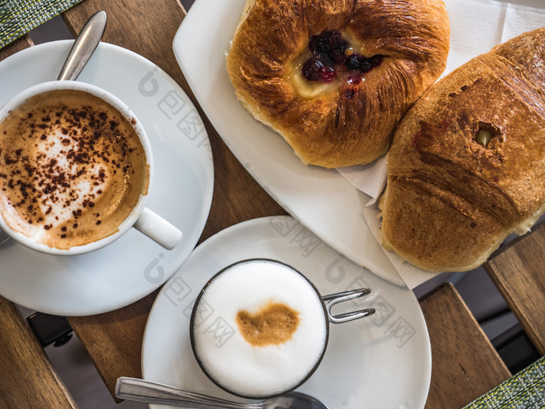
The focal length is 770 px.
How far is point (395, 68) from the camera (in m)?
0.373
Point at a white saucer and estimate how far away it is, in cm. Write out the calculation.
Position in the image: (352, 347)
Edges: (160, 290), (429, 351)
Size in the image = sqrt((429 - 160)^2 + (351 - 290)^2) = 276 px
Real size: about 14.1 cm
Depth = focal length * real size / size in the image = 770 * 14.1 / 276 = 39.3 cm
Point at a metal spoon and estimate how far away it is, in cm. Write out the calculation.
Position in the image: (83, 47)
Edges: (64, 80), (103, 12)
Size in the image = sqrt((103 - 64)^2 + (80 - 12)^2) = 78 px
Real size: about 3.8 cm
Depth = focal length * real size / size in the image = 770 * 3.8 / 78 = 37.5 cm
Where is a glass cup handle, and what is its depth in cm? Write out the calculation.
Position in the image: (343, 298)
Edges: (325, 309), (374, 308)
Size in the image = sqrt((374 - 325)^2 + (309 - 308)^2) = 49 px
Real size: about 2.4 cm
Depth = focal length * real size / size in the image = 770 * 2.4 / 49 = 37.7 cm
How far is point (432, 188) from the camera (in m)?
0.372
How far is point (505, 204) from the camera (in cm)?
36.4
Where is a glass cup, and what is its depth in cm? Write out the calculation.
Position in the image: (264, 327)
Edges: (192, 349), (368, 293)
Size in the image = sqrt((368 - 192)^2 + (349 - 293)^2) = 185 px
Real size: about 8.8 cm
Depth = focal length * real size / size in the image = 770 * 8.8 / 185 = 36.6 cm
